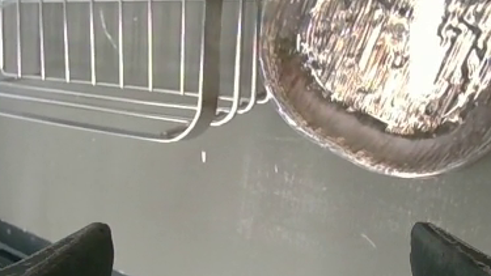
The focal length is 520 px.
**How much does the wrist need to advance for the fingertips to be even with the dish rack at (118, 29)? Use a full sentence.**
Measured along the approach axis, the fingertips are short of the dish rack at (118, 29) by 263 mm.

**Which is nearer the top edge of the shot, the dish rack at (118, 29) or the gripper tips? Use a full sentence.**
The dish rack at (118, 29) is closer to the top edge than the gripper tips.

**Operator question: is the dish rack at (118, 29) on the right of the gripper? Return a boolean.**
false

